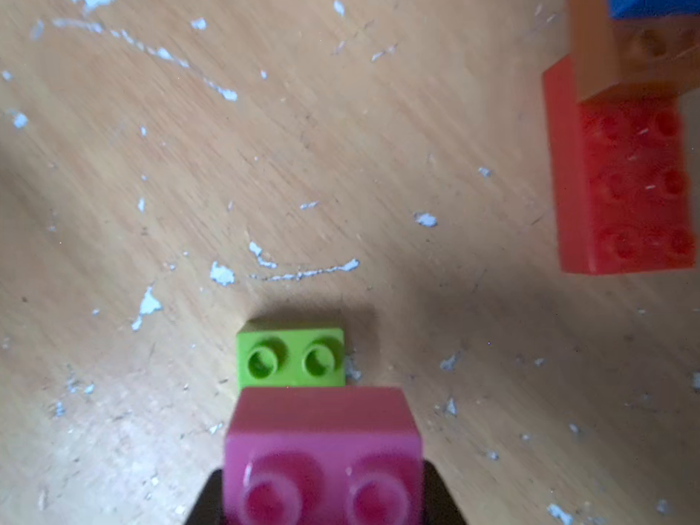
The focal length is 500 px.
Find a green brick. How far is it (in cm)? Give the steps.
Pixel: (279, 356)
Opposite edges: (237, 357), (343, 357)
Size in pixels = 343 − 237 = 106 px
True size ≈ 3.0 cm
Depth = focal length × true size ÷ size in pixels = 500 × 3.0 ÷ 106 = 14.2 cm
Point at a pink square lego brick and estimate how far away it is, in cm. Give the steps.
Pixel: (324, 446)
Opposite edges: (225, 515), (420, 517)
Size in pixels = √((420 − 225)² + (517 − 515)²) = 195 px
True size ≈ 2.9 cm
Depth = focal length × true size ÷ size in pixels = 500 × 2.9 ÷ 195 = 7.4 cm
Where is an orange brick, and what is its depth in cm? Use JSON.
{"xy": [635, 56], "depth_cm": 13.1}
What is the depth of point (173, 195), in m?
0.17
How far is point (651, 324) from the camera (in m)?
0.16
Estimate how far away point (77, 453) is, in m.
0.16
